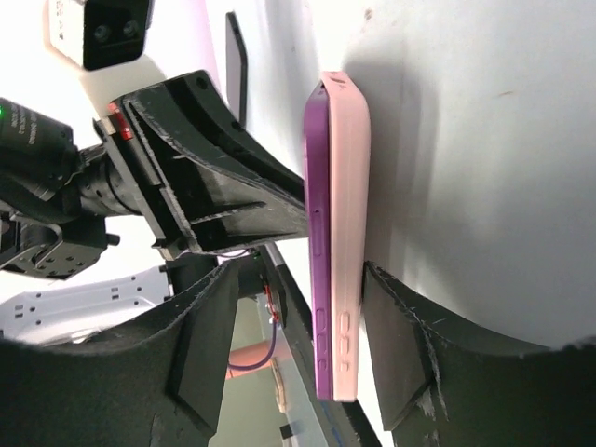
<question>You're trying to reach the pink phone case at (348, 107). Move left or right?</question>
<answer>right</answer>
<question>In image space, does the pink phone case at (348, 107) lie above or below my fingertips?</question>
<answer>Above.</answer>
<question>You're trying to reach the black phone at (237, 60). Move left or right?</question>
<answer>left</answer>
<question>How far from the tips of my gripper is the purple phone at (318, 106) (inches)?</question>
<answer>2.5</answer>
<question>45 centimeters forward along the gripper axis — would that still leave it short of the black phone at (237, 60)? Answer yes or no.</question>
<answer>No.</answer>
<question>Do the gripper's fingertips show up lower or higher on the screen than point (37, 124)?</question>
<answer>Lower.</answer>
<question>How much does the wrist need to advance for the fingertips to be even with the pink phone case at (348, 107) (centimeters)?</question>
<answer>2.1</answer>
